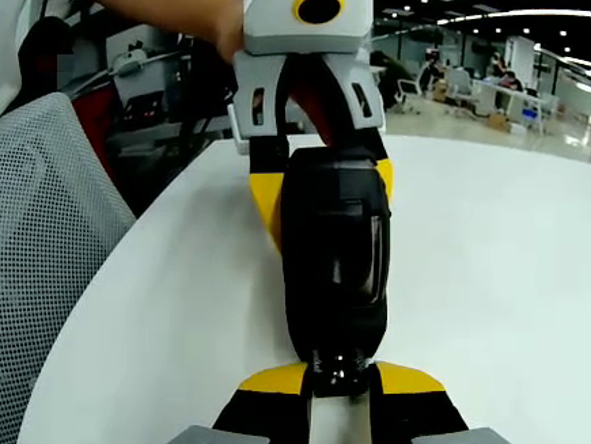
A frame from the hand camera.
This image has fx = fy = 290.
camera distance difference the point at (523, 74) vs the point at (219, 276)	3.3 metres.
the point at (481, 52) depth estimate	4.1 metres.
depth to the point at (568, 122)	3.1 metres.
nearer of the point at (151, 212) and the point at (530, 124)	The point at (151, 212).
distance the point at (219, 276) to the point at (523, 74)	6.0 metres.
